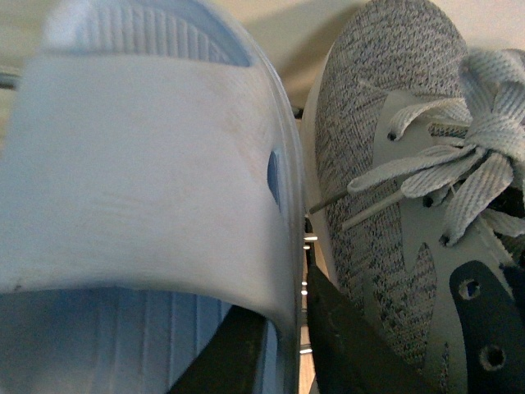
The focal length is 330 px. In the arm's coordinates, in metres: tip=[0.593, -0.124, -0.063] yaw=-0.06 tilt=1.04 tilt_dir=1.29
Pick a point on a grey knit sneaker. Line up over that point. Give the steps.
Grey knit sneaker: pixel (385, 205)
Where the gripper would land: (288, 274)
Gap right in the image: about 0.023 m
Gap up in the image: about 0.018 m
Image right, in the arm's axes = (cos(yaw), sin(yaw)) = (cos(-0.06), sin(-0.06)) = (0.998, -0.060)
Image up, in the arm's axes = (-sin(yaw), cos(yaw)) = (0.060, 0.998)
Move = gap right * image right + gap up * image up = 0.023 * (0.998, -0.060) + 0.018 * (0.060, 0.998) = (0.024, 0.017) m
Goal = tip + move = (0.593, -0.124) + (0.024, 0.017) = (0.617, -0.107) m
Length of the move = sqrt(0.024^2 + 0.017^2) = 0.029 m
Lined up already (within 0.02 m)? 0.029 >= 0.02, so no
